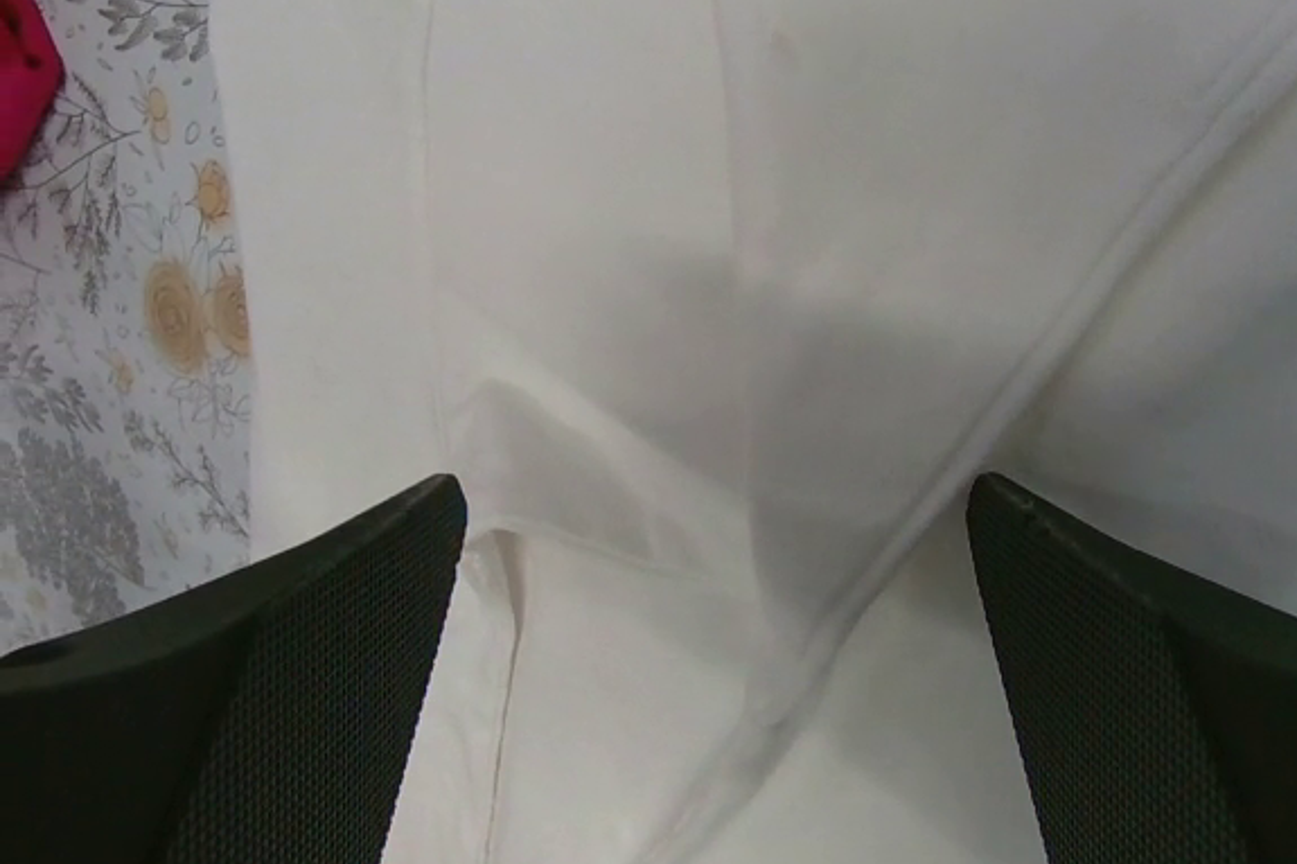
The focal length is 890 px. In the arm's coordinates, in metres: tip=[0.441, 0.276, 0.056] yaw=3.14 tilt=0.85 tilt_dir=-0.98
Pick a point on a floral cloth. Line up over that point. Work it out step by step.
Floral cloth: pixel (122, 280)
Going straight down, the gripper lands at: (817, 442)
Gap right in the picture ≈ -0.280 m
Gap up in the picture ≈ 0.021 m
Picture right, in the arm's axes = (cos(yaw), sin(yaw)) = (cos(3.14), sin(3.14)) = (-1.000, 0.002)
Picture up, in the arm's axes = (-sin(yaw), cos(yaw)) = (-0.002, -1.000)
Move = gap right * picture right + gap up * picture up = -0.280 * (-1.000, 0.002) + 0.021 * (-0.002, -1.000) = (0.280, -0.022) m
Target = tip + move = (0.441, 0.276) + (0.280, -0.022) = (0.721, 0.254) m
Length of the move = sqrt(0.280^2 + (-0.022)^2) = 0.281 m
Already lined up (within 0.02 m)? 0.281 >= 0.02, so no
